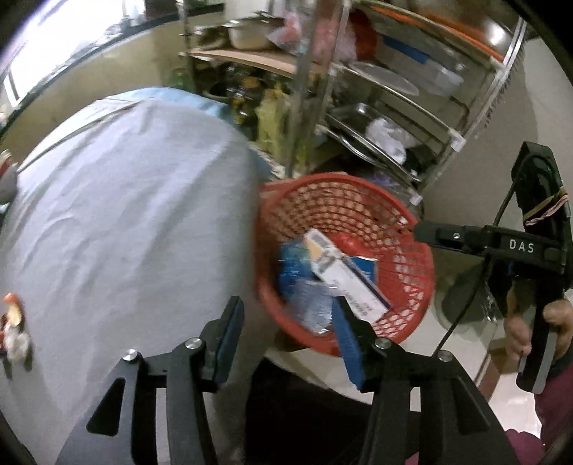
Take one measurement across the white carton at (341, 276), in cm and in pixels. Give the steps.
Real size ≈ 4.9 cm
Endpoints: (329, 289), (355, 264)
Apparent size = sqrt((355 - 329)^2 + (289 - 264)^2) = 36 px
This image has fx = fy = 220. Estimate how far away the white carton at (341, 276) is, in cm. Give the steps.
Distance = focal length * real size / apparent size = 220 * 4.9 / 36 = 29.9 cm
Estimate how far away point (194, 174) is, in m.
0.205
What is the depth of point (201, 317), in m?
0.153
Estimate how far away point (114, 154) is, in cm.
22.9
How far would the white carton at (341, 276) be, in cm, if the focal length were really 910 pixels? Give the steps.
Distance = focal length * real size / apparent size = 910 * 4.9 / 36 = 123.9 cm
